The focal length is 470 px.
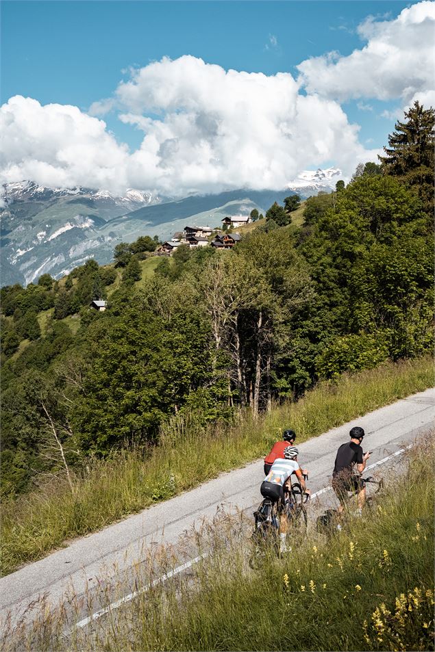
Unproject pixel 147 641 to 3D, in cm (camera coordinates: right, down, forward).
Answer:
(-61, 278, 417)

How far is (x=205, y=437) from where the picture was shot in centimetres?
1065

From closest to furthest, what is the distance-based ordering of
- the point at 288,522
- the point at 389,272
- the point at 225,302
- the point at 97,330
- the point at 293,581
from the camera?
the point at 293,581, the point at 288,522, the point at 389,272, the point at 225,302, the point at 97,330

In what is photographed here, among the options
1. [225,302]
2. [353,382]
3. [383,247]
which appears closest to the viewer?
[353,382]

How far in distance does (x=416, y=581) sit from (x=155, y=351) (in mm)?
27959

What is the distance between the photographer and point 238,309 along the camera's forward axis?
3944cm

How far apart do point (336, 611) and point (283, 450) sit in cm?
337

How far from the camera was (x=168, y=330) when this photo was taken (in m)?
33.8

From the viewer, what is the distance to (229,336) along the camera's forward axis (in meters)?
42.0

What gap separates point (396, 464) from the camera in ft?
28.8

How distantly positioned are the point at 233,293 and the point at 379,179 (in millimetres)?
15512

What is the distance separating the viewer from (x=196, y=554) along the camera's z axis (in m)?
6.13

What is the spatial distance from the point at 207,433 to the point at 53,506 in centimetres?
390

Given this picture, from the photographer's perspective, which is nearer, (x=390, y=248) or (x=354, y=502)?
(x=354, y=502)

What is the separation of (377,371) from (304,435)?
632 cm

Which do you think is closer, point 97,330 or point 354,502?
point 354,502

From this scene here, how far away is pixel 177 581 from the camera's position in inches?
203

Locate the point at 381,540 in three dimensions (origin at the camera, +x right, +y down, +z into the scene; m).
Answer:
(1.65, 2.16, 4.77)

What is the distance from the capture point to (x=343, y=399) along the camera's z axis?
1346cm

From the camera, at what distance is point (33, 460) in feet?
195

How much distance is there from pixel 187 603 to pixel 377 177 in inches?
1587

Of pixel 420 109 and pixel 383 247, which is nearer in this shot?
pixel 383 247

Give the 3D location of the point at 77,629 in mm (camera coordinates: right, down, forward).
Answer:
(-1430, 3113, 4855)
